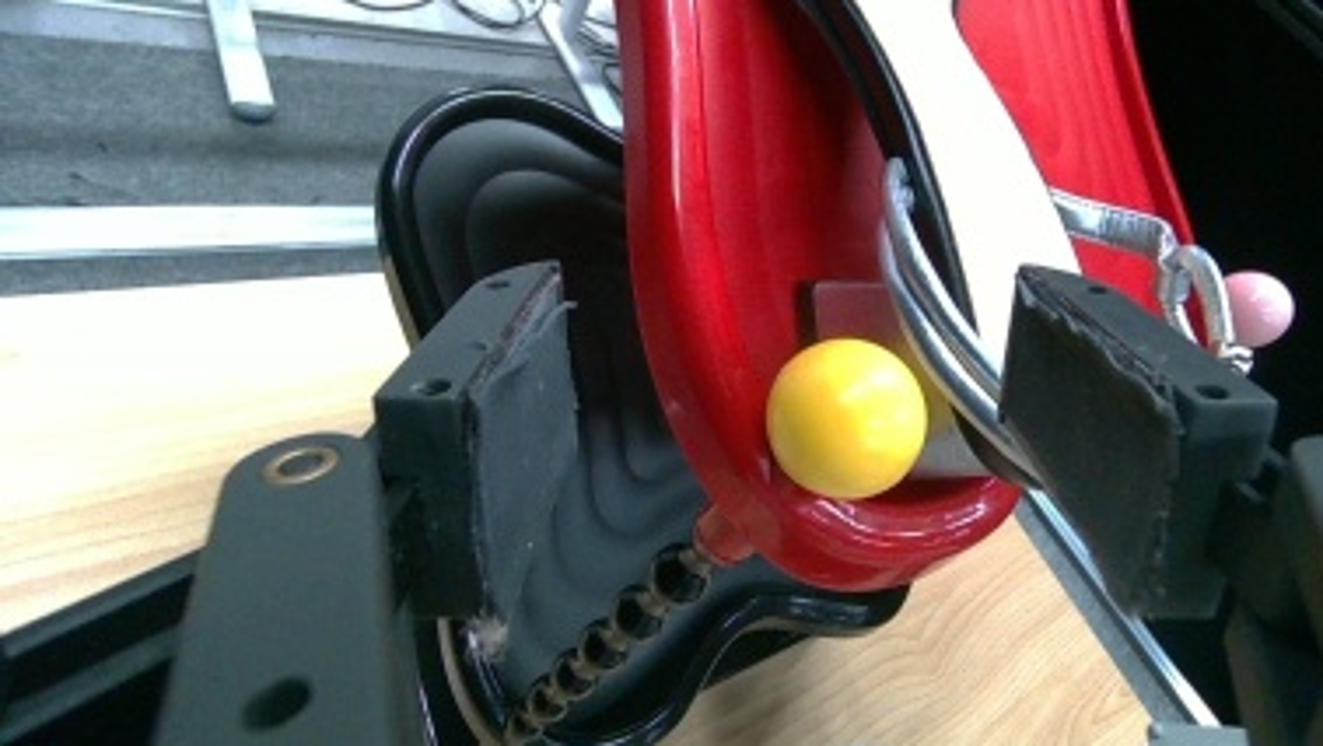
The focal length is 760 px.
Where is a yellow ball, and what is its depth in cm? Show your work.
Location: (848, 408)
Edges: (768, 418), (925, 418)
Apparent size = 925 - 768 = 157 px
Real size: about 3.0 cm
Distance from the camera = focal length * real size / apparent size = 760 * 3.0 / 157 = 14.5 cm
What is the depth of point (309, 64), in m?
1.511
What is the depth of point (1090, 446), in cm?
8.7
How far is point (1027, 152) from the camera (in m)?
0.184
